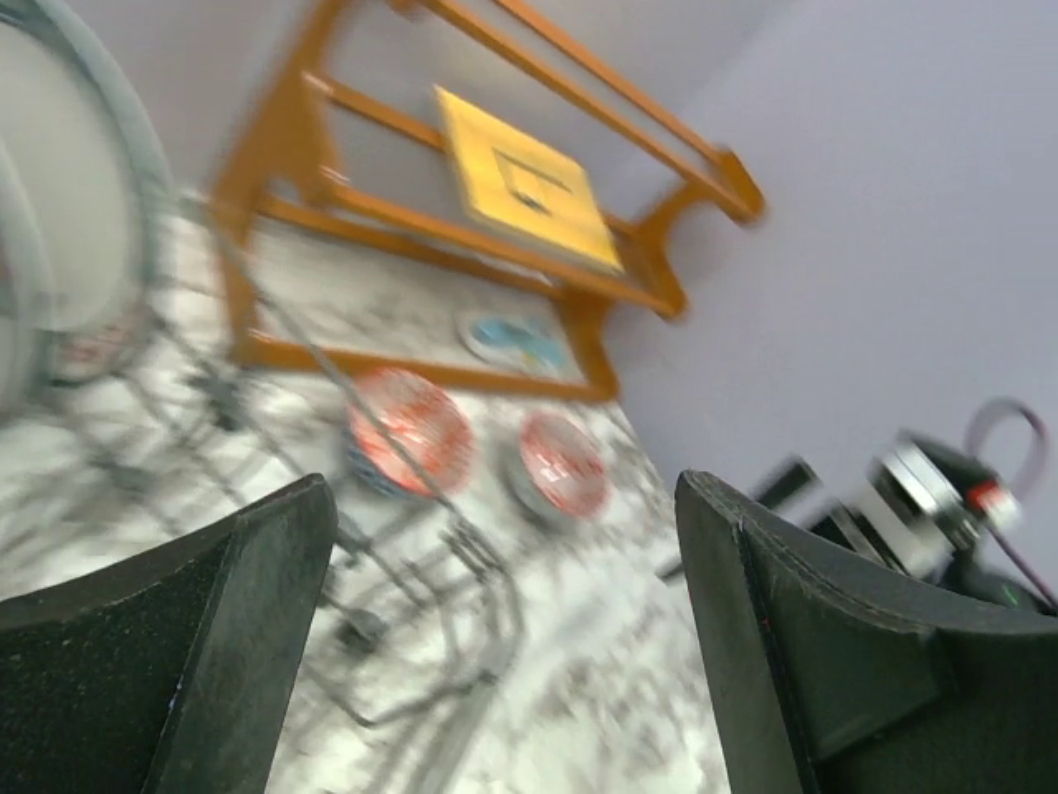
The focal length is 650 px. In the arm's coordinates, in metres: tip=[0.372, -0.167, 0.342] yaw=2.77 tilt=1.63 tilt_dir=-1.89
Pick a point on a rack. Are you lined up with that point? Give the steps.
Rack: at (285, 144)
Going straight down, the gripper lands at: (93, 790)
Offset right in the picture ≈ -0.076 m (as if seen from straight overhead; perspective puts the point's pixel right of the landing spot)
Offset up in the picture ≈ 0.382 m
Picture right, in the arm's axes = (cos(yaw), sin(yaw)) = (cos(2.77), sin(2.77)) = (-0.932, 0.363)
Picture up, in the arm's axes = (-sin(yaw), cos(yaw)) = (-0.363, -0.932)
Move = offset right × picture right + offset up × picture up = -0.076 × (-0.932, 0.363) + 0.382 × (-0.363, -0.932) = (-0.068, -0.384) m
New position = tip + move = (0.372, -0.167) + (-0.068, -0.384) = (0.304, -0.551) m
Length of the move = √((-0.068)² + (-0.384)²) = 0.390 m
Lined up (within 0.02 m)? 0.390 ≥ 0.02, so no
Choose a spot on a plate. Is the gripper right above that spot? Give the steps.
Plate: at (78, 136)
Going straight down, the gripper lands at: (93, 790)
Offset right in the picture ≈ -0.148 m
Offset up in the picture ≈ 0.204 m
Picture right, in the arm's axes = (cos(yaw), sin(yaw)) = (cos(2.77), sin(2.77)) = (-0.932, 0.363)
Picture up, in the arm's axes = (-sin(yaw), cos(yaw)) = (-0.363, -0.932)
Move = offset right × picture right + offset up × picture up = -0.148 × (-0.932, 0.363) + 0.204 × (-0.363, -0.932) = (0.064, -0.244) m
New position = tip + move = (0.372, -0.167) + (0.064, -0.244) = (0.436, -0.411) m
Length of the move = √(0.064² + (-0.244)²) = 0.252 m
Lined up (within 0.02 m)? 0.252 ≥ 0.02, so no
